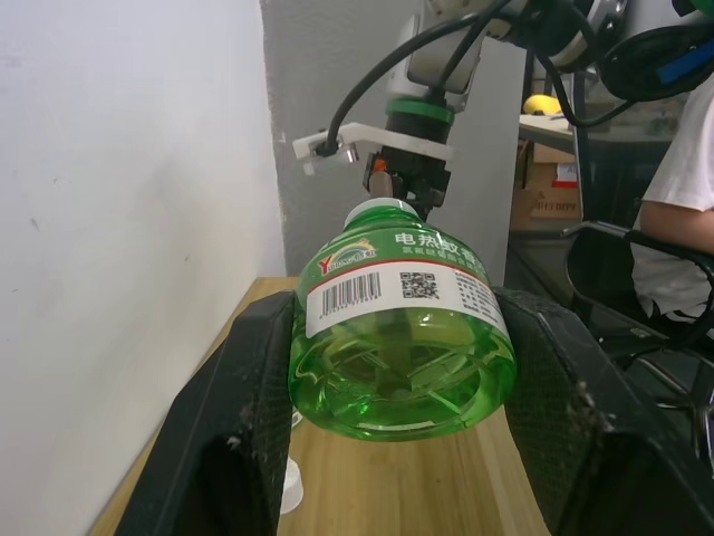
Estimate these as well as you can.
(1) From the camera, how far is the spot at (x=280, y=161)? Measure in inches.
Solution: About 25.7 in
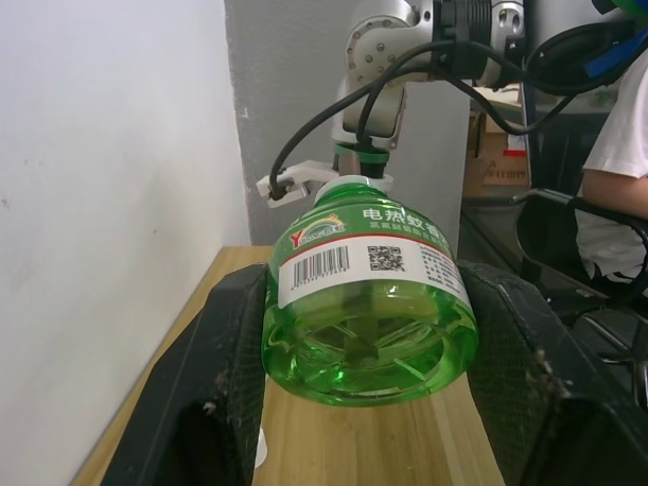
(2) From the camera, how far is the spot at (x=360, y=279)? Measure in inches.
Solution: About 2.8 in
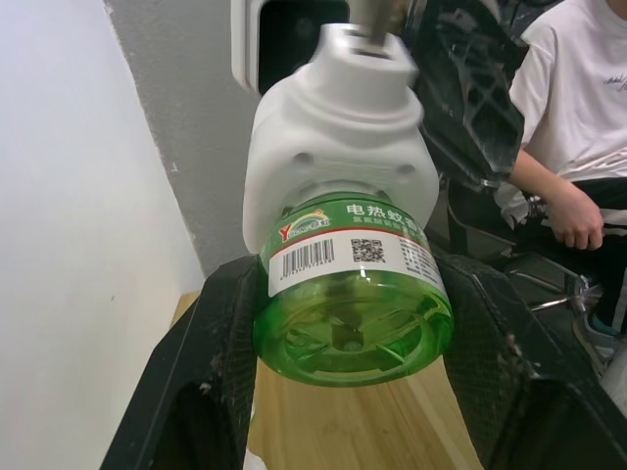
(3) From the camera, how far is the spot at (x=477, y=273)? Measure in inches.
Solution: About 3.0 in
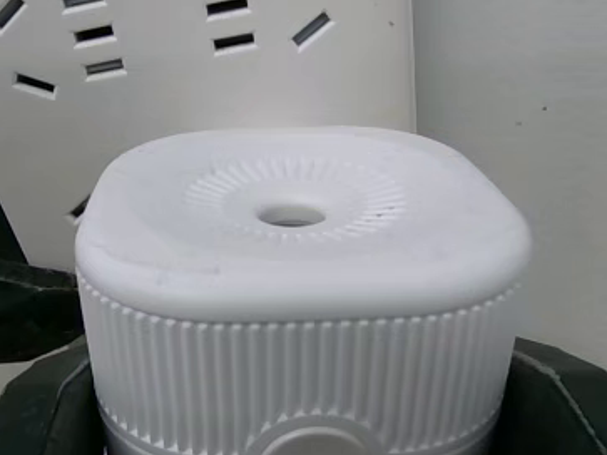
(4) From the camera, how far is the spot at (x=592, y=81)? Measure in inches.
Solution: About 5.9 in
